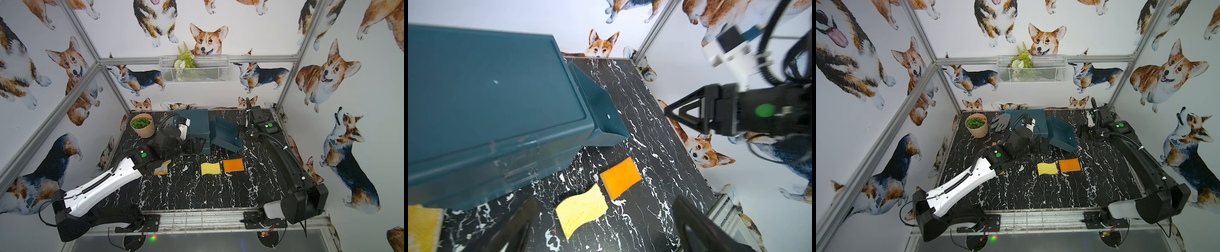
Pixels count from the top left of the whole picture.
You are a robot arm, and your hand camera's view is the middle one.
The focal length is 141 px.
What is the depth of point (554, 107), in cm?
19.0
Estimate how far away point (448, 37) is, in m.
0.17
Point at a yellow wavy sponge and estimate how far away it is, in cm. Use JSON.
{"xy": [582, 210], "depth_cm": 32.4}
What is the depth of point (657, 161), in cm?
50.8
